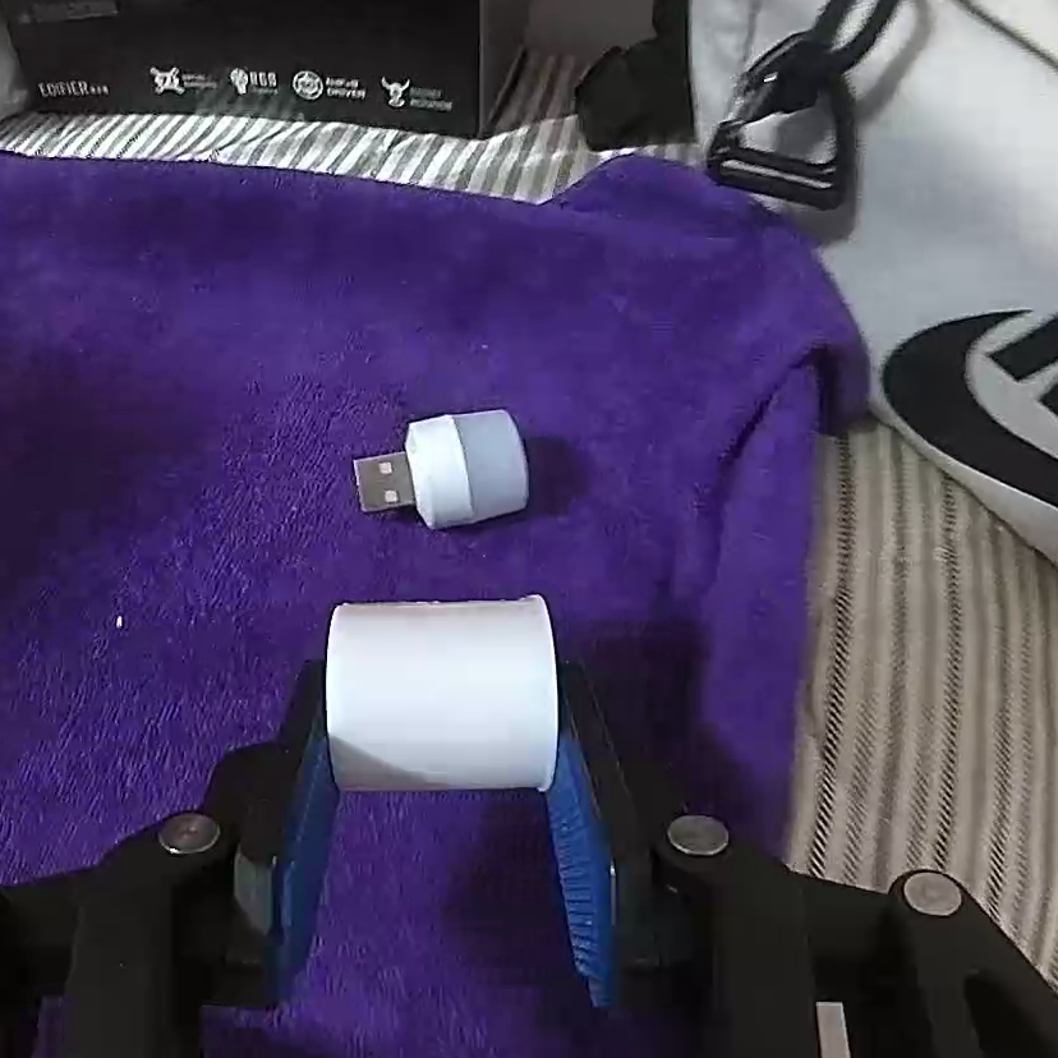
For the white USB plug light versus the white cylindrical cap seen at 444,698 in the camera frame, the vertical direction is up.
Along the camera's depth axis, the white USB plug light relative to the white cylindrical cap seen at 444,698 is farther.
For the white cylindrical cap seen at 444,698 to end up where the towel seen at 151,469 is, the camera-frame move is 7.2 centimetres to the left, 3.2 centimetres up and 8.2 centimetres forward.
